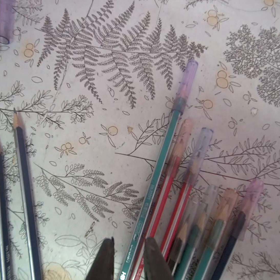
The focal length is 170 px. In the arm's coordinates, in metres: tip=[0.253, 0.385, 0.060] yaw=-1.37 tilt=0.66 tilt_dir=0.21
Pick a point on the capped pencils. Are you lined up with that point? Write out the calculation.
Capped pencils: at (154, 187)
Spot straight below the gripper: (129, 231)
Error right in the picture ≈ 0.019 m
Error up in the picture ≈ 0.033 m
Picture right, in the arm's axes = (cos(yaw), sin(yaw)) = (cos(-1.37), sin(-1.37)) = (0.199, -0.980)
Picture up, in the arm's axes = (-sin(yaw), cos(yaw)) = (0.980, 0.199)
Move = error right × picture right + error up × picture up = 0.019 × (0.199, -0.980) + 0.033 × (0.980, 0.199) = (0.036, -0.012) m
New position = tip + move = (0.253, 0.385) + (0.036, -0.012) = (0.289, 0.373) m
Length of the move = √(0.036² + (-0.012)²) = 0.038 m
Lined up (within 0.02 m)? 0.038 ≥ 0.02, so no
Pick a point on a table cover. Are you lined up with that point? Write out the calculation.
Table cover: at (272, 254)
Spot straight below the gripper: (129, 231)
Error right in the picture ≈ 0.115 m
Error up in the picture ≈ -0.016 m
Picture right, in the arm's axes = (cos(yaw), sin(yaw)) = (cos(-1.37), sin(-1.37)) = (0.199, -0.980)
Picture up, in the arm's axes = (-sin(yaw), cos(yaw)) = (0.980, 0.199)
Move = error right × picture right + error up × picture up = 0.115 × (0.199, -0.980) + (-0.016) × (0.980, 0.199) = (0.007, -0.116) m
New position = tip + move = (0.253, 0.385) + (0.007, -0.116) = (0.260, 0.269) m
Length of the move = √(0.007² + (-0.116)²) = 0.116 m
Lined up (within 0.02 m)? 0.116 ≥ 0.02, so no
